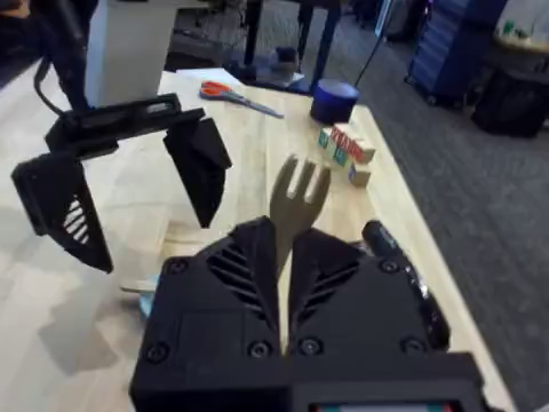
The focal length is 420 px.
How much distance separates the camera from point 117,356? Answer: It's 40.6 centimetres away.
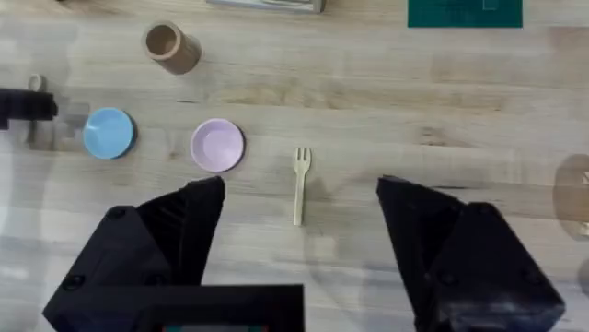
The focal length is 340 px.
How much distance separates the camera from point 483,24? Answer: It's 48.8 centimetres away.
